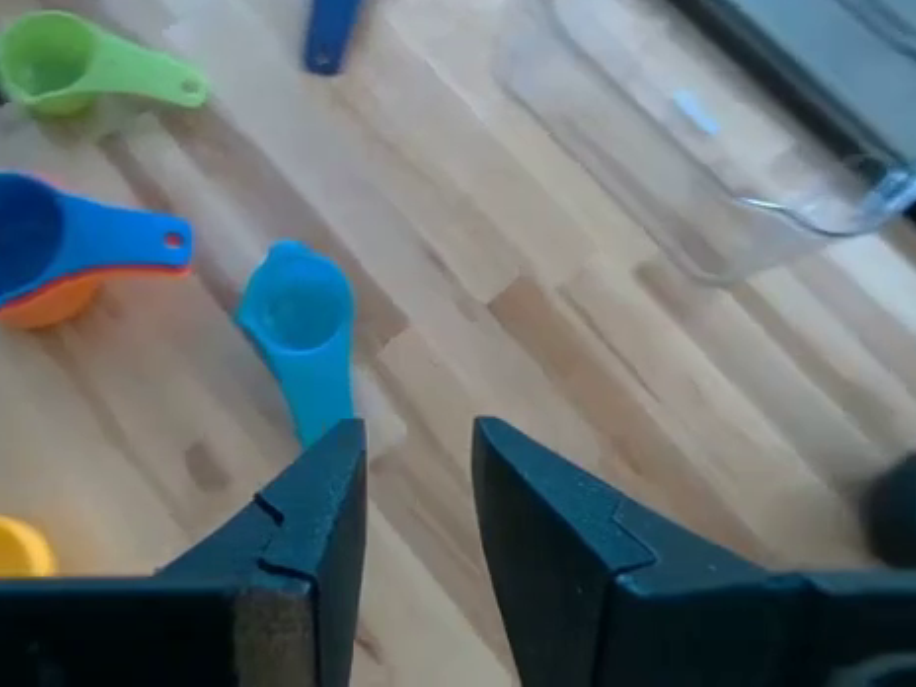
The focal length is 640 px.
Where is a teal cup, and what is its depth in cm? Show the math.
Pixel: (297, 314)
Endpoints: (264, 358), (352, 313)
Span in the image = sqrt((352 - 264)**2 + (358 - 313)**2) = 99 px
Real span ~ 5.7 cm
Distance from the camera = focal length * real span / span in the image = 640 * 5.7 / 99 = 36.8 cm
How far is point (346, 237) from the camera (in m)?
0.420
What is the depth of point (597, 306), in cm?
41.5
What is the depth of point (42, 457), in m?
0.373
